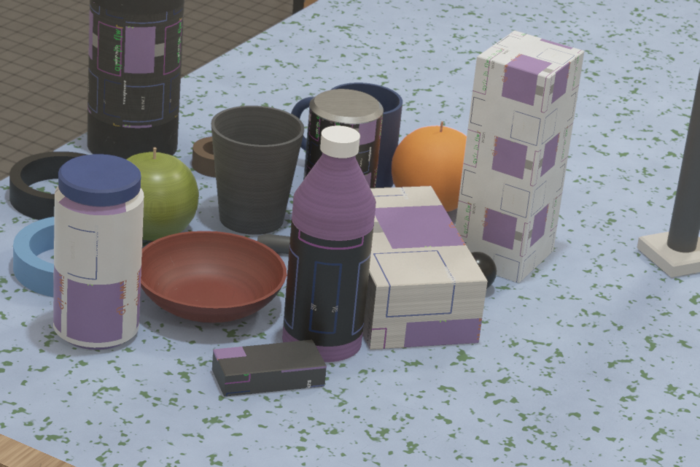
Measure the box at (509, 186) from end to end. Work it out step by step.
Real size: about 21.1 cm
Opposite edges: (496, 272), (533, 36)
Size in pixels = sqrt((533 - 496)^2 + (272 - 36)^2) = 239 px
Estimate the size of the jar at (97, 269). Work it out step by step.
Real size: about 15.6 cm
Opposite edges: (95, 349), (100, 154)
Size in pixels = sqrt((100 - 95)^2 + (349 - 154)^2) = 195 px
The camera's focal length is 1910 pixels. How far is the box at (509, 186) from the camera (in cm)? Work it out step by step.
Distance from the camera = focal length * real size / size in pixels = 1910 * 21.1 / 239 = 168.6 cm
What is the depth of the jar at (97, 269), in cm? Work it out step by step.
Distance from the camera = focal length * real size / size in pixels = 1910 * 15.6 / 195 = 152.8 cm
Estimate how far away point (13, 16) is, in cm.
402.6
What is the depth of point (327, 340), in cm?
154.3
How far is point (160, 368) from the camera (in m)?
1.524
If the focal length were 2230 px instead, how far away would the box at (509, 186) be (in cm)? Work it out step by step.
Distance from the camera = focal length * real size / size in pixels = 2230 * 21.1 / 239 = 196.9 cm
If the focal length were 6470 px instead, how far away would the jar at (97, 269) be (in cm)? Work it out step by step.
Distance from the camera = focal length * real size / size in pixels = 6470 * 15.6 / 195 = 517.6 cm
